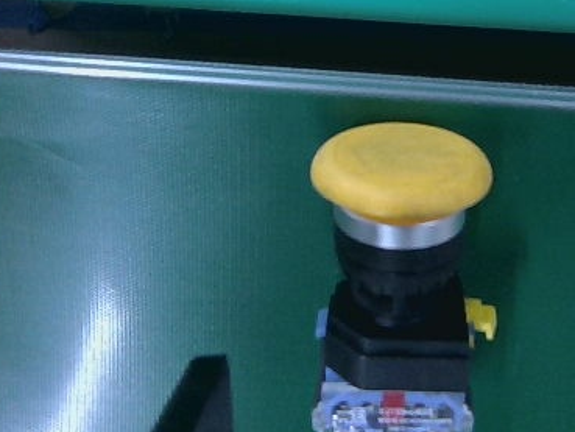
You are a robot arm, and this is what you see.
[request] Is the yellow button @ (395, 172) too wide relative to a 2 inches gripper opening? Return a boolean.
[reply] false
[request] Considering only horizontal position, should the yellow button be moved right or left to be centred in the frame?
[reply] left
